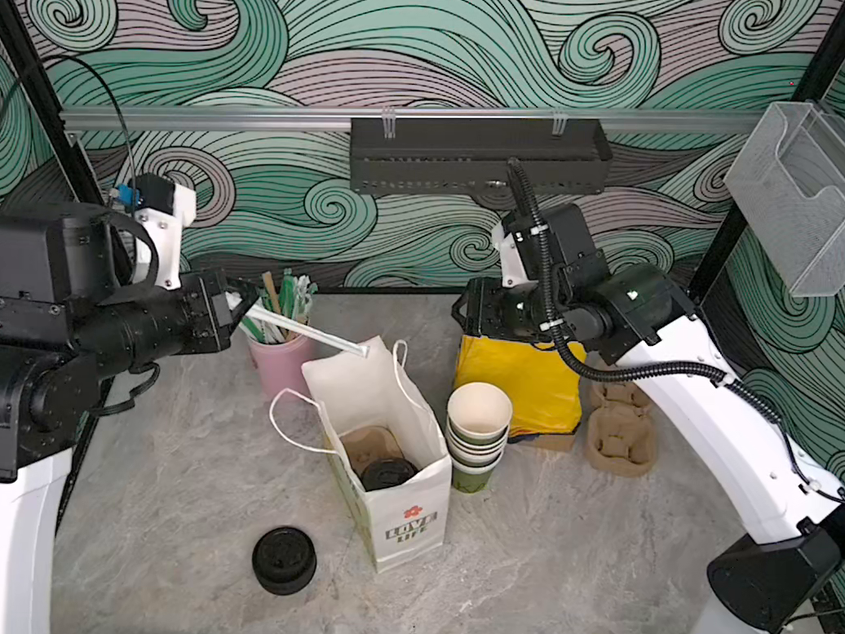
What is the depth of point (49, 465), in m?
0.358
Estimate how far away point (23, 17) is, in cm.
85.9
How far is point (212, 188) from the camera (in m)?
1.098
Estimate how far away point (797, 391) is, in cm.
98.6
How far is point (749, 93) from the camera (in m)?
0.955
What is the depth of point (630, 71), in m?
0.926
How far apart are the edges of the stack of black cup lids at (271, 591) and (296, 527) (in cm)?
9.1
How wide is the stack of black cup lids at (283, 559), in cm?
9.2
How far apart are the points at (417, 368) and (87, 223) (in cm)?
78.5
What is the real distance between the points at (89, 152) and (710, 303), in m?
1.245
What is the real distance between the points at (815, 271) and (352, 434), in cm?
70.4
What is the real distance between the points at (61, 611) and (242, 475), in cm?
30.5
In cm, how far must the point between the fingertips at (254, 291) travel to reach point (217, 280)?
9.8
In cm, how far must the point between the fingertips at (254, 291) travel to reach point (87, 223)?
20.1
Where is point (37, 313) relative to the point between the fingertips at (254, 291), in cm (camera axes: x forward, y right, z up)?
-19.9, -9.1, -3.0
